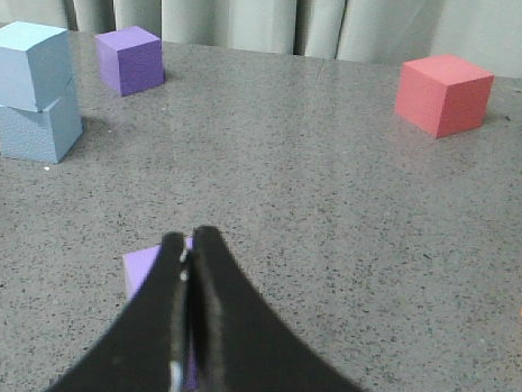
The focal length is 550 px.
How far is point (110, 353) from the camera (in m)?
0.071
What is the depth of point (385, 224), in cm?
45.0
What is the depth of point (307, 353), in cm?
7.1
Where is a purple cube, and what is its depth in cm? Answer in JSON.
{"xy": [128, 52], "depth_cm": 64.0}
